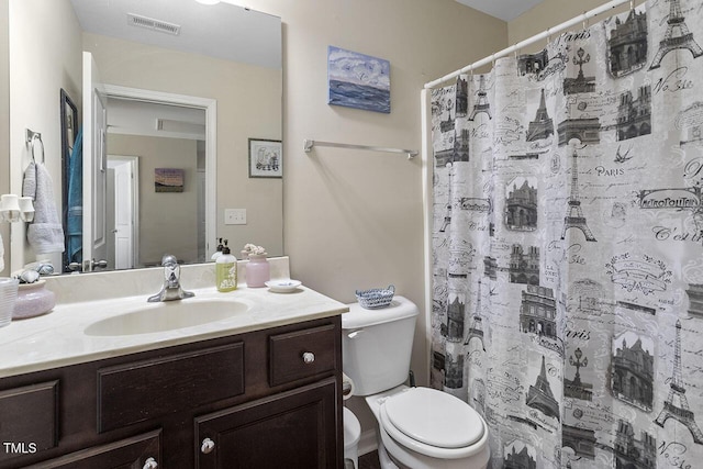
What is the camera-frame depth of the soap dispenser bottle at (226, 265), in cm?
131.5
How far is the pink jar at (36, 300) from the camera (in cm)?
99.0
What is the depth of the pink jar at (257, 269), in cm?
137.8
